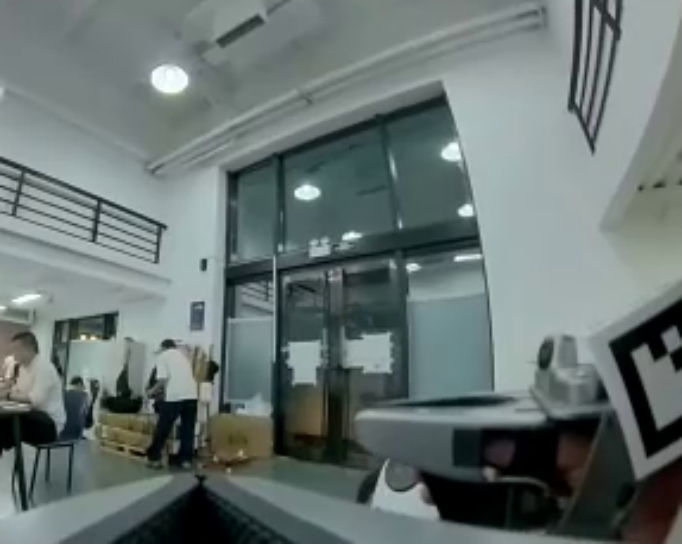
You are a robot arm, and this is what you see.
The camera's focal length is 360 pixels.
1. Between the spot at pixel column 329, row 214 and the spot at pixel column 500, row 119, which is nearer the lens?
the spot at pixel column 500, row 119
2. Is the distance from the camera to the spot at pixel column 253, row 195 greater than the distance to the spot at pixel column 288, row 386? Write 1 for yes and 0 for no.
1
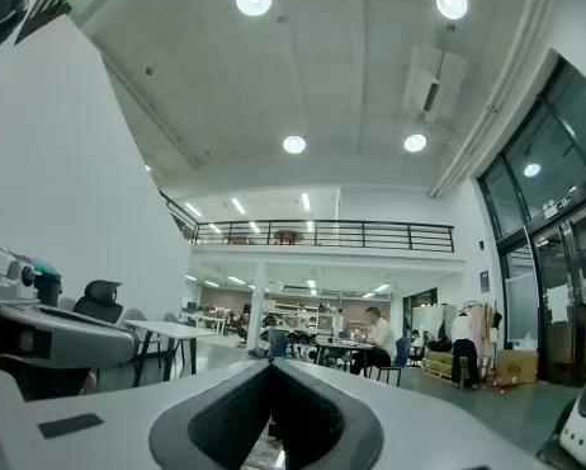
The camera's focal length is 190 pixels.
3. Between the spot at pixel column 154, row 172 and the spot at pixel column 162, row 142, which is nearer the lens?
the spot at pixel column 162, row 142
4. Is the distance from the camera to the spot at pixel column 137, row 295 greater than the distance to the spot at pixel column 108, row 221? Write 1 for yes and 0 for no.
1
